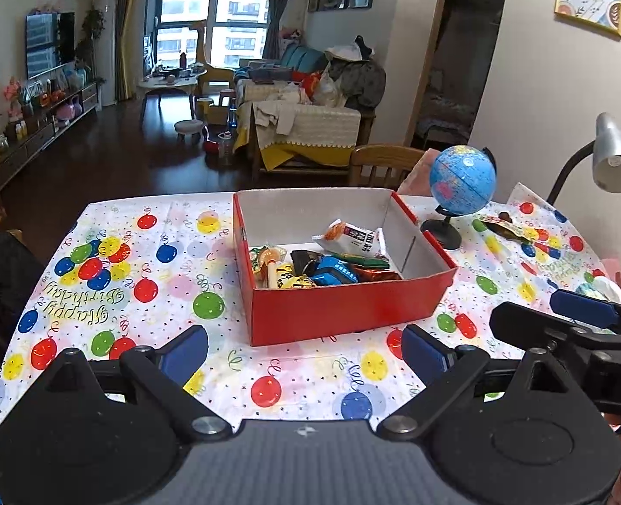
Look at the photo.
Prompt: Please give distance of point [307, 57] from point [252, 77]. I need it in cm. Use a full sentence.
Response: Measured point to point, point [307, 57] and point [252, 77] are 79.7 cm apart.

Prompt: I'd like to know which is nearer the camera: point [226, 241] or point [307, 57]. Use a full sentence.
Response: Of point [226, 241] and point [307, 57], the shallower in depth is point [226, 241].

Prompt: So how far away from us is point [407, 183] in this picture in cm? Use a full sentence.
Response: Looking through the camera, point [407, 183] is about 106.7 cm away.

